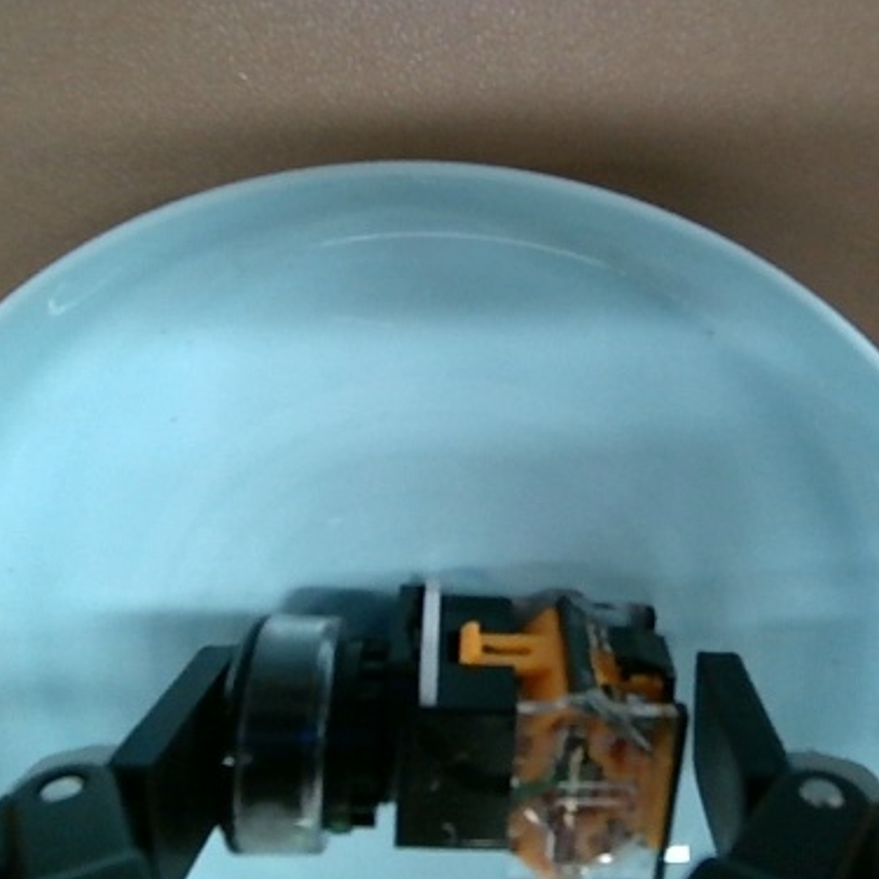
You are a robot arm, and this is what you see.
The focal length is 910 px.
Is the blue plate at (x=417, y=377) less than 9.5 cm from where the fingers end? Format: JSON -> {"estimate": true}
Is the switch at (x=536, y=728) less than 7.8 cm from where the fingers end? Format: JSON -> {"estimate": true}
